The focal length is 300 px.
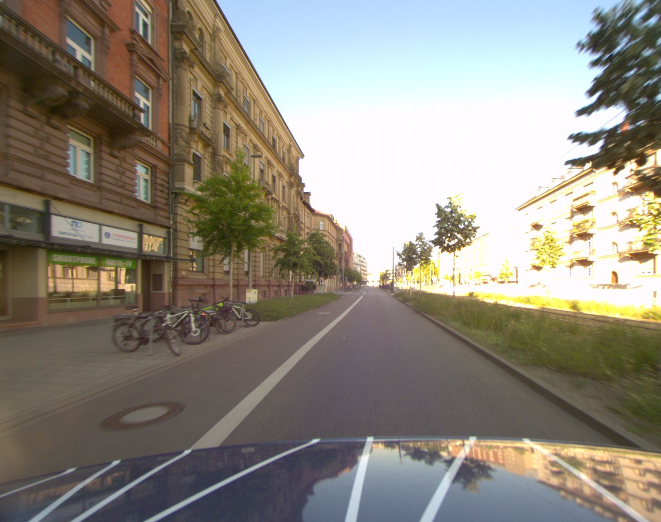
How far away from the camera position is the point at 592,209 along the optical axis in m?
32.1

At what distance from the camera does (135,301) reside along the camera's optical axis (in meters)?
14.7

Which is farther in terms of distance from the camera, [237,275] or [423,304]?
[237,275]

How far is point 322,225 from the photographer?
6487 cm

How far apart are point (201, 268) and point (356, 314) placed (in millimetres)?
10608

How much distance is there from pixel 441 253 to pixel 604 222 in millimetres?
30467

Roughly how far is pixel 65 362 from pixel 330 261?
2825cm

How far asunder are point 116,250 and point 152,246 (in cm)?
297

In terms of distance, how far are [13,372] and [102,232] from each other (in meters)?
8.28

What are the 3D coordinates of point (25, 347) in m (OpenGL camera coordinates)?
(-7.26, -2.16, -8.29)

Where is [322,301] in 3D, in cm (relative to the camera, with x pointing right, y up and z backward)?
(-38, -330, -2415)

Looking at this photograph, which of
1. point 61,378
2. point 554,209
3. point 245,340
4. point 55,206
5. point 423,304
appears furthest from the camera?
point 554,209

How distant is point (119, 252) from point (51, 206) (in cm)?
283

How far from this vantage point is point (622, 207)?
90.8 feet

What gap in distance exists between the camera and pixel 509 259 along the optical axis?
71829mm

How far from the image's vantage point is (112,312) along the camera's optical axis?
13.5 meters

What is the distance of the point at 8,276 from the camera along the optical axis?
36.1 ft

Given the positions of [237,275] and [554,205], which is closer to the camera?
[237,275]

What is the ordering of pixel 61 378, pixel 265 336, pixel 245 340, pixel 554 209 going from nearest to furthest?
pixel 61 378 < pixel 245 340 < pixel 265 336 < pixel 554 209

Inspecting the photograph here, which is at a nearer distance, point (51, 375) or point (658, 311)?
point (51, 375)

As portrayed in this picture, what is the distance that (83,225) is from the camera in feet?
41.0

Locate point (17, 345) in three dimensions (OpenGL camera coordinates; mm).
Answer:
(-7611, -2155, -8521)

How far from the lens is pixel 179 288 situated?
1752 centimetres
